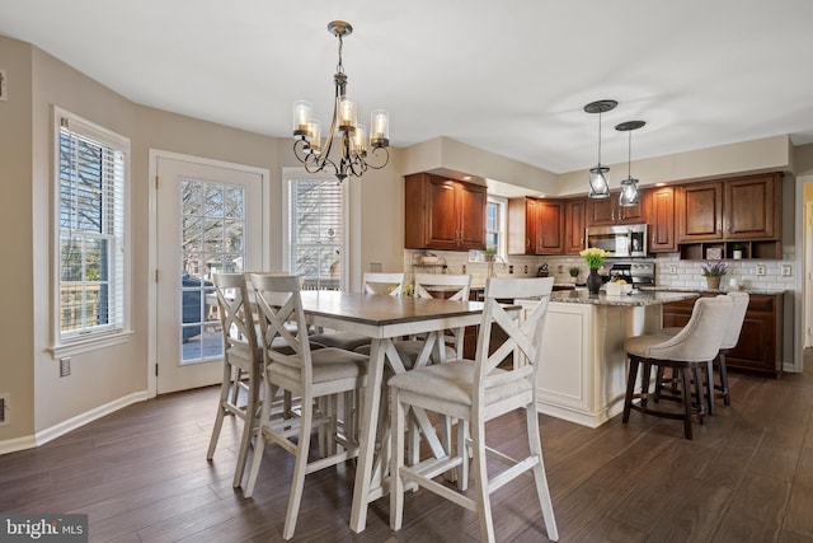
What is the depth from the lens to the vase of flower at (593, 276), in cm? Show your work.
Edge pixels: (601, 248), (590, 295)
Real span across the line of sight ≈ 39.6 cm
Span in the image = √((601 − 590)² + (295 − 248)²) = 48 px
Focal length ≈ 420 px
Depth = focal length × real span / span in the image = 420 × 39.6 / 48 = 346.5 cm
